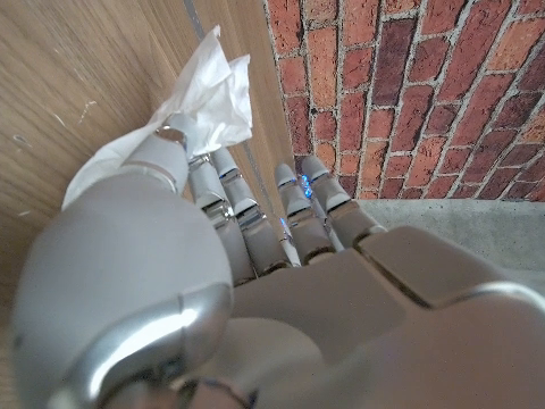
From the viewpoint of this photo, the tissue seen at <202, 92> is 5.4 in away.
From the viewpoint of this photo, the spot at pixel <23, 64> is 4.7 in away.
From the viewpoint of this photo, the spot at pixel <367, 127> is 27.2 in away.
